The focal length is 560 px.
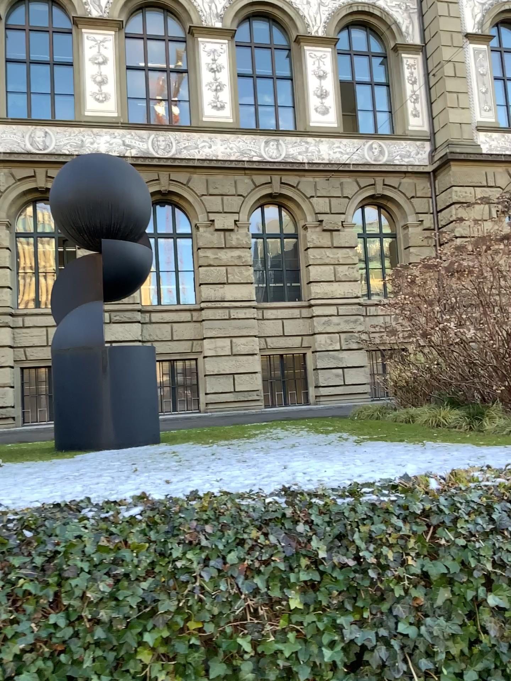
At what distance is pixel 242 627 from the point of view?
2.05 meters

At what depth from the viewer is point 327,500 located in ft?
7.90

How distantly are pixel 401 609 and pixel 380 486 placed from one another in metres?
0.60

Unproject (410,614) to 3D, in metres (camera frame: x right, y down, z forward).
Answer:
(0.59, 1.07, 2.14)

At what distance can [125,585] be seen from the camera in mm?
1979

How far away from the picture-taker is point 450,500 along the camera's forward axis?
8.13ft

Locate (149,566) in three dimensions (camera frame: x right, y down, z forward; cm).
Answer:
(-38, 84, 203)

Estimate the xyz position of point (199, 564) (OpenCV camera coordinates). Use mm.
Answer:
(-201, 847, 2070)

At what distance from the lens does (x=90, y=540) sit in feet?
6.83

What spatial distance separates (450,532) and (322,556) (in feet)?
1.95

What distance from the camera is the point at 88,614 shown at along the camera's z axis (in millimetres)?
1926

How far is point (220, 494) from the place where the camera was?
2.54 metres

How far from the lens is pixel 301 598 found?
2.08m

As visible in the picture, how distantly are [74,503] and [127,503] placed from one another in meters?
0.24

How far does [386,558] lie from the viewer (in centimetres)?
222
